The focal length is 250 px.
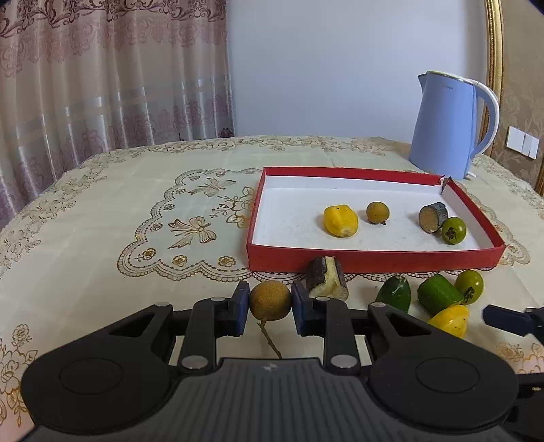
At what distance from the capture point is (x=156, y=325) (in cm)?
7.6

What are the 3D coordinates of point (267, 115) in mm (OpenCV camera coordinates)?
(-15, -585, 1256)

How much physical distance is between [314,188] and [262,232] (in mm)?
135

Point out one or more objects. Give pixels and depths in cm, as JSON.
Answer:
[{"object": "cream embroidered counter", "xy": [102, 238], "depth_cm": 29.4}, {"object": "small round brown longan-like fruit", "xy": [270, 300], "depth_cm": 12.7}]

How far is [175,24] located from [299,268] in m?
1.211

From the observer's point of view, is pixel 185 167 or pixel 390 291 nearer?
pixel 390 291

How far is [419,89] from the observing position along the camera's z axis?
929 millimetres

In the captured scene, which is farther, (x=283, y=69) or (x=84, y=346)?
(x=283, y=69)

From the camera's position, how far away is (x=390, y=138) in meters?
1.128

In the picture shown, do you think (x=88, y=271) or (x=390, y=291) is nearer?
(x=390, y=291)

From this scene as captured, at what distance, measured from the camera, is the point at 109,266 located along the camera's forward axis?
0.821 feet

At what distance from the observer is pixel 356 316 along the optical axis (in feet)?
0.311

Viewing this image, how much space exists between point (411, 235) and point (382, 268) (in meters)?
0.093

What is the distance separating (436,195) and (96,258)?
52.2 centimetres

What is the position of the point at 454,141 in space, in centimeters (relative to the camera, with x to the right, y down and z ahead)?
(39.0, -17.9, 41.5)

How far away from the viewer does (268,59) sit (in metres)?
1.084

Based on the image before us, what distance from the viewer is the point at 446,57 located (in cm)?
69.7

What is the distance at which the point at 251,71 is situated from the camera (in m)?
1.145
